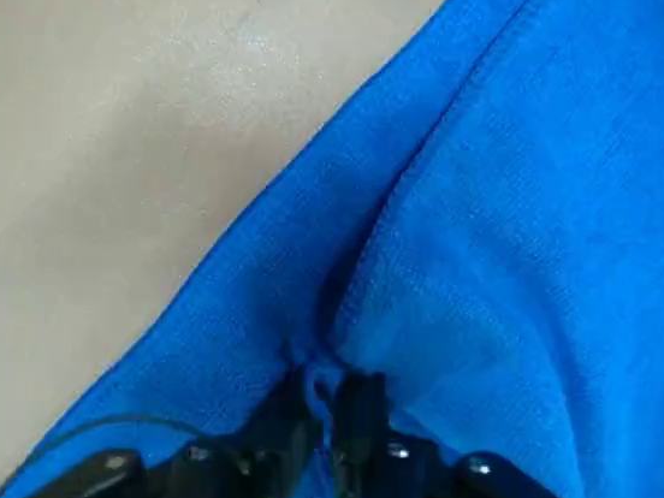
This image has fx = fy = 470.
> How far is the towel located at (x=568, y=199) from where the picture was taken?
16.5 centimetres
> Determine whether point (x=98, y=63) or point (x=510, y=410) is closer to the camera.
point (x=98, y=63)
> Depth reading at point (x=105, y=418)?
15.9 centimetres
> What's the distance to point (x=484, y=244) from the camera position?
16.2 centimetres
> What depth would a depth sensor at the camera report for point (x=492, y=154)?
15.7 centimetres
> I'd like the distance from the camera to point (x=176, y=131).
14.8 centimetres
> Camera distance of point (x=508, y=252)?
16.3 centimetres
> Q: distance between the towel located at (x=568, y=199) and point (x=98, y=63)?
16.2 centimetres
